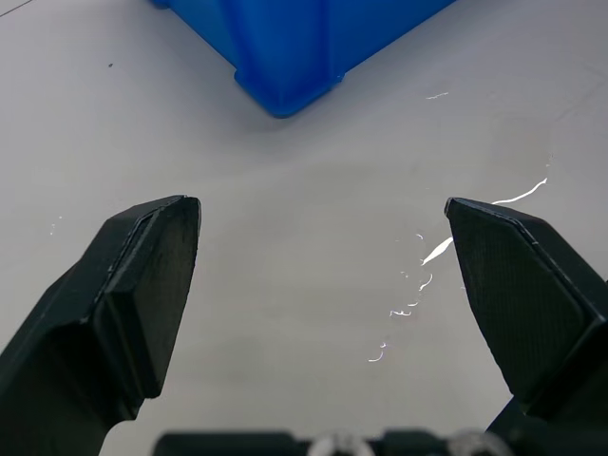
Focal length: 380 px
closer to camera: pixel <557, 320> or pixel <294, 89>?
Pixel <557, 320>.
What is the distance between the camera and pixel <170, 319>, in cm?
7.3 centimetres.
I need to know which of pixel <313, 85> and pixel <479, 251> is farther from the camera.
Pixel <313, 85>.
